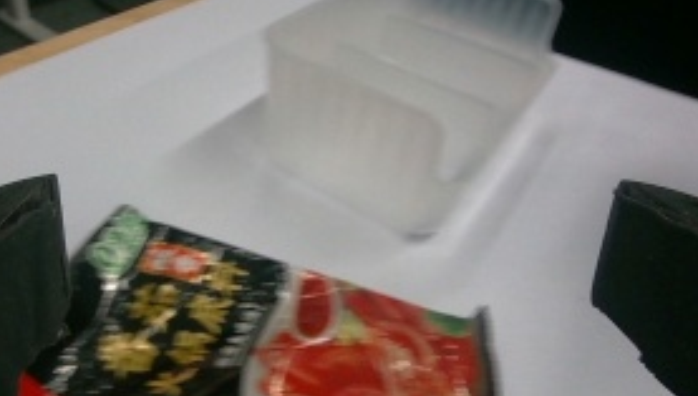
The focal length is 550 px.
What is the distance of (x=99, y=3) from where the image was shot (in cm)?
195.9

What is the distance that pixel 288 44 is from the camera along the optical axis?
0.35 meters

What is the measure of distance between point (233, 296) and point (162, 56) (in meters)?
0.29

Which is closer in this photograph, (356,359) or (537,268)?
(356,359)

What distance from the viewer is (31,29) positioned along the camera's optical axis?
1.67m

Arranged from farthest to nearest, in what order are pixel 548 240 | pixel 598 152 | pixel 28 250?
pixel 598 152
pixel 548 240
pixel 28 250

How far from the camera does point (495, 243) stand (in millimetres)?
356

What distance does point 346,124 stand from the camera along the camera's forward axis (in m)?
0.31

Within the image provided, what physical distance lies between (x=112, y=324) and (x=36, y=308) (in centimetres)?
18.6

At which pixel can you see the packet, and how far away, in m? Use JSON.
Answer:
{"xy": [250, 369], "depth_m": 0.222}

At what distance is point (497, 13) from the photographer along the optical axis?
0.46 m

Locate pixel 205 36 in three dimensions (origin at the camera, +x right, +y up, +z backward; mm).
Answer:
(-136, 153, -501)

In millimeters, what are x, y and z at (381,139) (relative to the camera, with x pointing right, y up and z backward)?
(17, 32, -307)

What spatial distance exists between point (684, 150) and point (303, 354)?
0.40m

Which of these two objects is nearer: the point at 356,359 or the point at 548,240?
the point at 356,359

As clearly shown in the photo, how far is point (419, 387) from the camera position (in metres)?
0.23

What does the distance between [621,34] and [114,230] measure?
82.6 centimetres

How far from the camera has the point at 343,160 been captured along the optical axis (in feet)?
1.09
